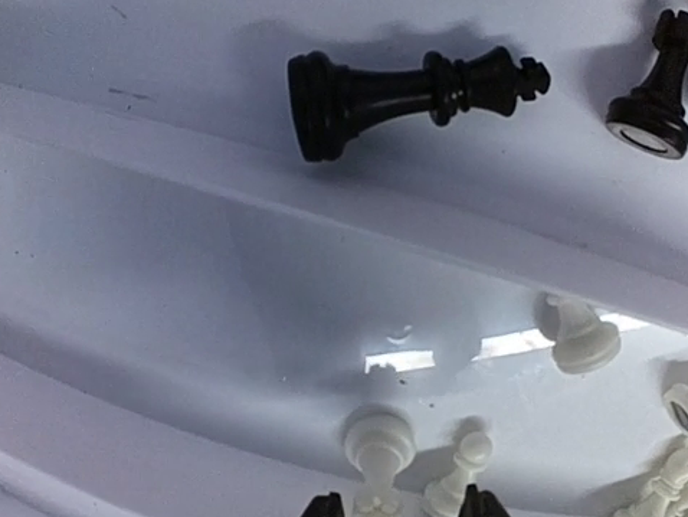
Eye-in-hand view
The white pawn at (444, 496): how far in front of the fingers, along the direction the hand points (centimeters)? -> For the fingertips to be even with the white pawn at (444, 496), the arm must advance 1.8 centimeters.
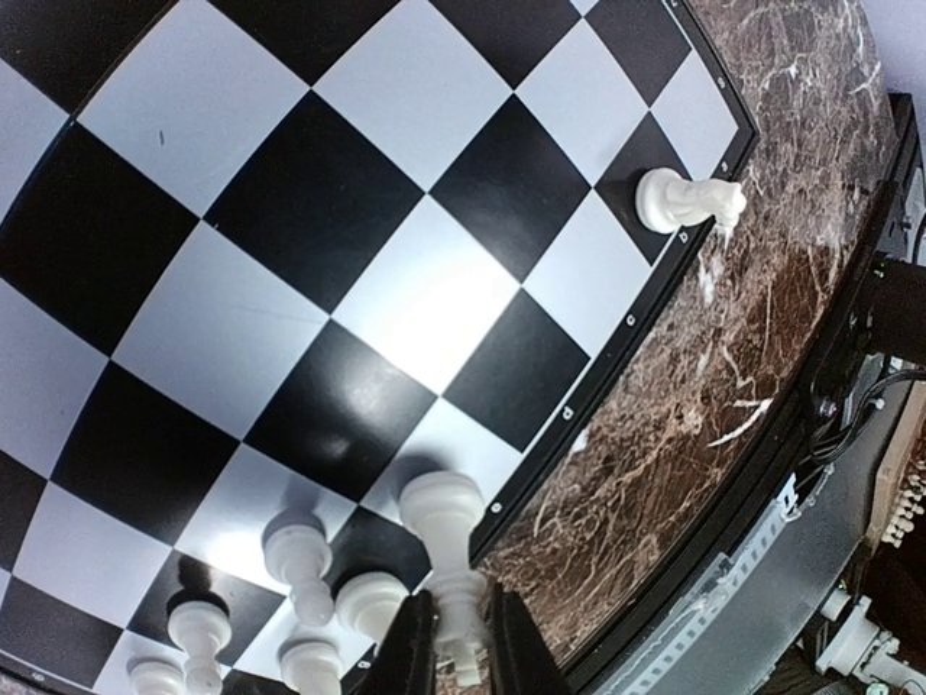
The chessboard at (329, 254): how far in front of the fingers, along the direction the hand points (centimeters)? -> For the fingertips to be even with the chessboard at (329, 254), the arm must advance 2.9 centimeters.
